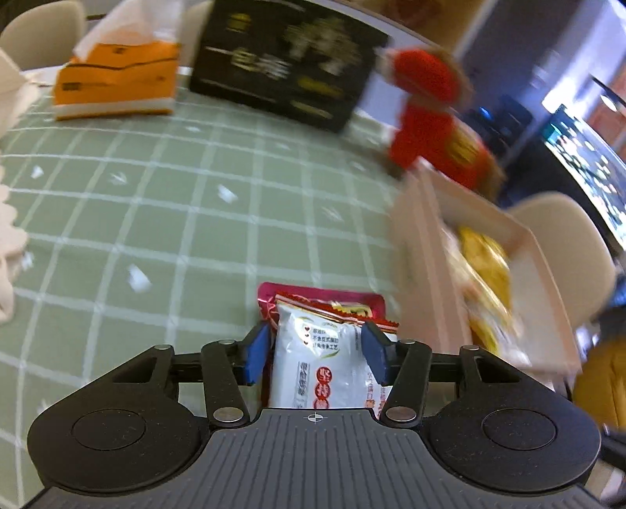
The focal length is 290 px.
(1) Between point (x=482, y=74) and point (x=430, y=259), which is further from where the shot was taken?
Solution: Point (x=482, y=74)
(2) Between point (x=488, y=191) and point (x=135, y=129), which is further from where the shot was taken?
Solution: Point (x=488, y=191)
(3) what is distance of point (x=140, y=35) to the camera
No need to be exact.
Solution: Approximately 211 mm
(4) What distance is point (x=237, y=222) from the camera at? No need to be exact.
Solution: Approximately 225 mm
